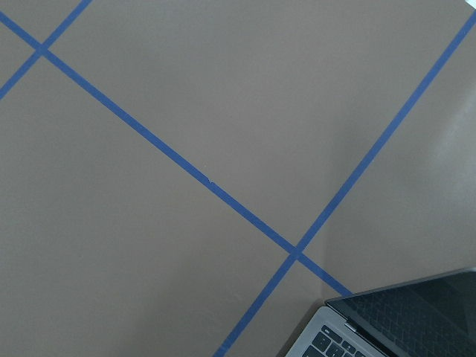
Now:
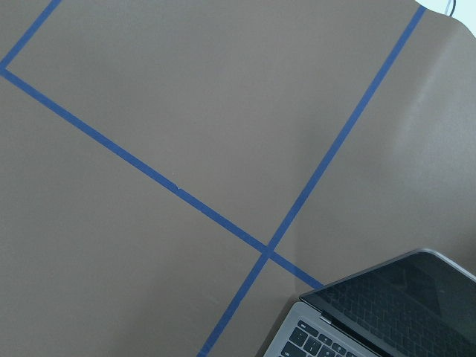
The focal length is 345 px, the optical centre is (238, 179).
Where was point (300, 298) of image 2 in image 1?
[326, 303]
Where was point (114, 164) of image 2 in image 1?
[149, 153]
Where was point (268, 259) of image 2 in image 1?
[296, 261]
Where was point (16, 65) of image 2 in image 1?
[59, 47]
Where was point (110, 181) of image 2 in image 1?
[143, 169]
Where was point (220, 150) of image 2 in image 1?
[255, 146]
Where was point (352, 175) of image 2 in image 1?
[389, 181]
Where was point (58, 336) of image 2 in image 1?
[82, 318]
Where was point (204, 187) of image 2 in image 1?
[237, 182]
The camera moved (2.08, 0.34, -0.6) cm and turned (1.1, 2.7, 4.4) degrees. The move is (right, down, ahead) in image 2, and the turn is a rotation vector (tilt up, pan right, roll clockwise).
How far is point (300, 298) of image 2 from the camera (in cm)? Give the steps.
In image 1: (326, 303)
Lens distortion: small
With the camera's turn undone = (326, 303) rotated by (-1.1, -2.7, -4.4) degrees = (319, 303)
Parallax in x = 319 - 300 = 19 px
Pixels from centre = 319 - 238 = 81 px
Depth = (focal length * move right - pixels from centre * move ahead) / parallax = (345 * 2.08 - 81 * (-0.6)) / 19 = (717.6 - (-48.6)) / 19 = 766.2 / 19 = 40.3 cm
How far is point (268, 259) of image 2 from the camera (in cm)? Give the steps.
In image 1: (296, 261)
Lens distortion: small
With the camera's turn undone = (296, 261) rotated by (-1.1, -2.7, -4.4) degrees = (286, 263)
Parallax in x = 286 - 268 = 18 px
Pixels from centre = 286 - 238 = 48 px
Depth = (focal length * move right - pixels from centre * move ahead) / parallax = (345 * 2.08 - 48 * (-0.6)) / 18 = (717.6 - (-28.8)) / 18 = 746.4 / 18 = 41.5 cm
